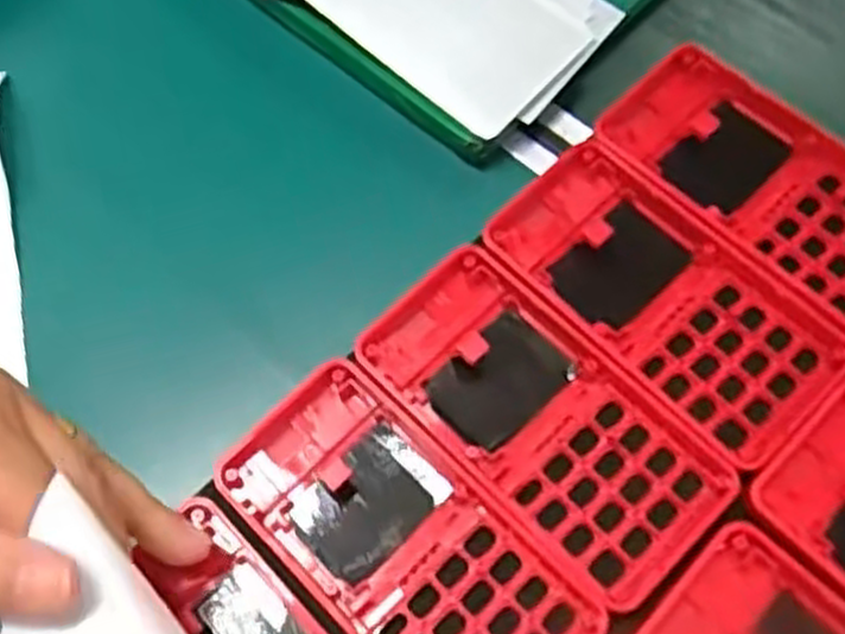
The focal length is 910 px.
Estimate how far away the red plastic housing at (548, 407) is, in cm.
30.9
